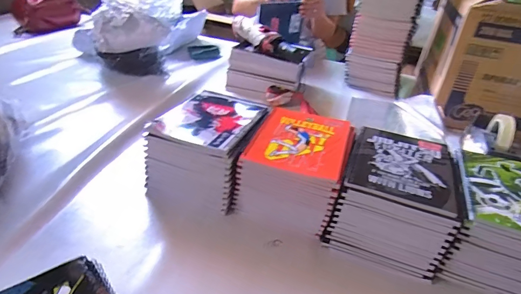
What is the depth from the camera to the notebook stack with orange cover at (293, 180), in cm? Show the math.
Opposite edges: (302, 111), (275, 228)
Real size across the line of sight ~ 21.0 cm
Size in the image = sqrt((302 - 275)**2 + (228 - 111)**2) = 120 px
Focal length ~ 360 px
Depth = focal length * real size / size in the image = 360 * 21.0 / 120 = 63.0 cm
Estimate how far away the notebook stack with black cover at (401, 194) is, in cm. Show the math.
Opposite edges: (431, 140), (385, 268)
Real size across the line of sight ~ 22.1 cm
Size in the image = sqrt((431 - 385)**2 + (268 - 140)**2) = 136 px
Depth = focal length * real size / size in the image = 360 * 22.1 / 136 = 58.5 cm
